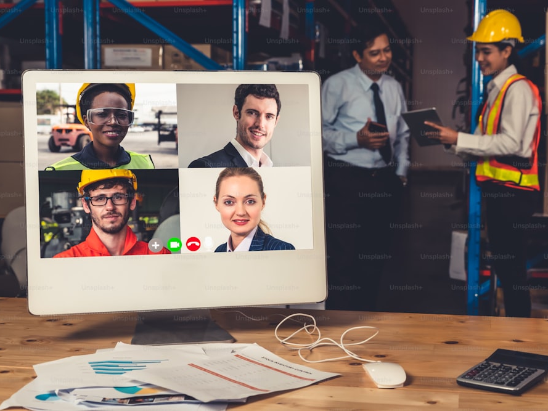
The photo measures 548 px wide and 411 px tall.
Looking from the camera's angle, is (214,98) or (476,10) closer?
(214,98)

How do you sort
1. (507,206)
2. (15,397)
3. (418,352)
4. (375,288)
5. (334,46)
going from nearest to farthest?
1. (15,397)
2. (418,352)
3. (507,206)
4. (375,288)
5. (334,46)

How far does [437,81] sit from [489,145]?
991cm

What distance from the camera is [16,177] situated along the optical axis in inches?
128

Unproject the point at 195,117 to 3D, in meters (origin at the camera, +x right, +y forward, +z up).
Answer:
(-0.16, 1.18, 0.17)

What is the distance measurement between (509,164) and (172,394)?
2.34 m

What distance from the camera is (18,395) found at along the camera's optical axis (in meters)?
0.92

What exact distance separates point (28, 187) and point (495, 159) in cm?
231

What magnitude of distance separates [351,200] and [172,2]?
53.8 inches

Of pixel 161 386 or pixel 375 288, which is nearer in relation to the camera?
pixel 161 386

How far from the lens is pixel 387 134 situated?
3.10 meters

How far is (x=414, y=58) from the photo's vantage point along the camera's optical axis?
40.0 ft

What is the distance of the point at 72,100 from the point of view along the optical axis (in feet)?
3.81

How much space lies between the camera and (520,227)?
2795 mm

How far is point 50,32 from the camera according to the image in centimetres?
263

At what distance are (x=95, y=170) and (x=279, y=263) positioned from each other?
40 cm

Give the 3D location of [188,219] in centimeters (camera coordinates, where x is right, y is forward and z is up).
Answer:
(-17, 117, -3)

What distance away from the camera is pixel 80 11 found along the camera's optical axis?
3.06 metres

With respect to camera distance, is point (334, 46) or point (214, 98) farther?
point (334, 46)

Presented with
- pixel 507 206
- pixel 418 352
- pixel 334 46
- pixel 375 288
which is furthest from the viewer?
pixel 334 46

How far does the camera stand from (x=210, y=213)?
46.4 inches

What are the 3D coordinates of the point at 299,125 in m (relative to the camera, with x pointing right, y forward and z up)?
(0.05, 1.22, 0.16)

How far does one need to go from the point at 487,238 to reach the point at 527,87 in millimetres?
1131
